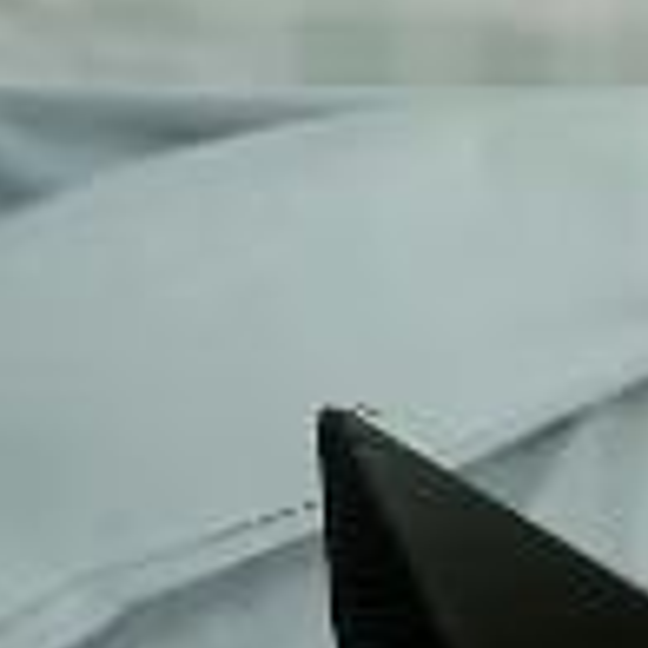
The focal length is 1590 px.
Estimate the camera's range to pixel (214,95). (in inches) 16.0
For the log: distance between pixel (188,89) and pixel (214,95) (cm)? 0.9
